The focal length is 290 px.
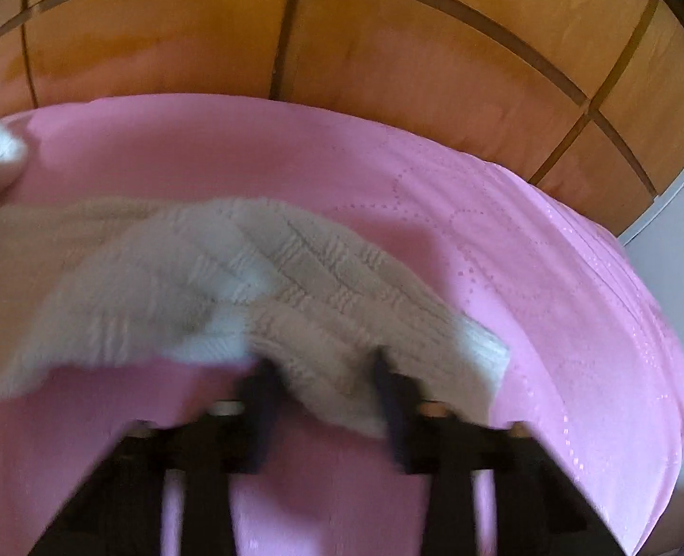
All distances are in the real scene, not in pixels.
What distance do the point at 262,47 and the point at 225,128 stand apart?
13.0 cm

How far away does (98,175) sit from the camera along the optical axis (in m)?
0.148

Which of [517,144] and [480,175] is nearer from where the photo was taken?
[480,175]

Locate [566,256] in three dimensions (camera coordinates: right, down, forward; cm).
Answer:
(24.4, -2.4, 24.9)

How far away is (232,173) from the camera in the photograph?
0.593 ft

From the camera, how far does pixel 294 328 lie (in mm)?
118

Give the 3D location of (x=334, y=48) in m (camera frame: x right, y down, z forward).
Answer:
(-0.004, -0.251, 0.250)

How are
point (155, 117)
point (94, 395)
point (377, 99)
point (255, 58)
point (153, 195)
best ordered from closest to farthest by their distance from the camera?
point (94, 395) → point (153, 195) → point (155, 117) → point (255, 58) → point (377, 99)

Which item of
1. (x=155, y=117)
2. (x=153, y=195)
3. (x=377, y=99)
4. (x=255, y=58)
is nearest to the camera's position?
(x=153, y=195)

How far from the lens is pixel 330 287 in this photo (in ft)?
0.432

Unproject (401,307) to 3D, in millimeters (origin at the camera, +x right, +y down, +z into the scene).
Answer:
(28, 14, 138)

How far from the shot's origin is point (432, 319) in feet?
0.457

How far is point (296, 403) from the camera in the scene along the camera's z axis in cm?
11.7

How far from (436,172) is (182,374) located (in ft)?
0.844

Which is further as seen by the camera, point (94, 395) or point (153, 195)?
point (153, 195)

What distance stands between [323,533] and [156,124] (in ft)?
1.004

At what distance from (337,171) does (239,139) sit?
0.083 meters

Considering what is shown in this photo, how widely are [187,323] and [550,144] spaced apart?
506 mm

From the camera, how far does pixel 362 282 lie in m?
0.136

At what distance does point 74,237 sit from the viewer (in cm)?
10.9

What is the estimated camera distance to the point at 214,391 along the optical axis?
0.109 meters

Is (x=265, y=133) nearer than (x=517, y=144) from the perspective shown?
Yes

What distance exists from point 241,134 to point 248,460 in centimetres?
22.5
